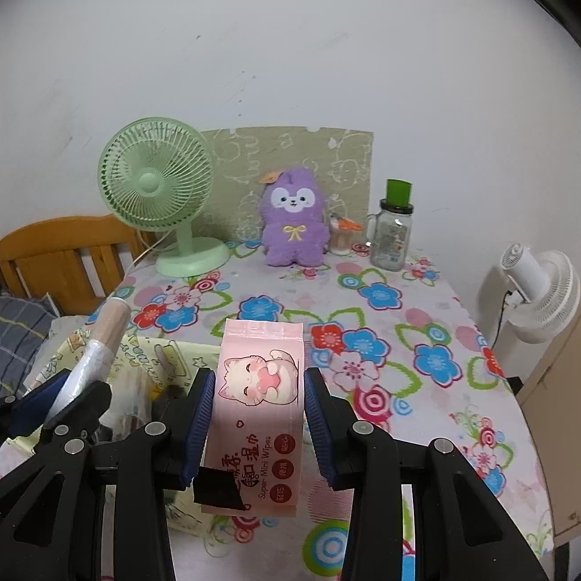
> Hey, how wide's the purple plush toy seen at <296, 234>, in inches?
Roughly 5in.
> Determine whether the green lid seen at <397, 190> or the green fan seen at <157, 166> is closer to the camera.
The green fan.
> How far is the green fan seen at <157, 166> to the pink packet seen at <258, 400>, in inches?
Roughly 16in.
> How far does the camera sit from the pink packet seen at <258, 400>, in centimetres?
Roughly 11cm.
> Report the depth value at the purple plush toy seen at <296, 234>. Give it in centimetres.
Roughly 53cm.
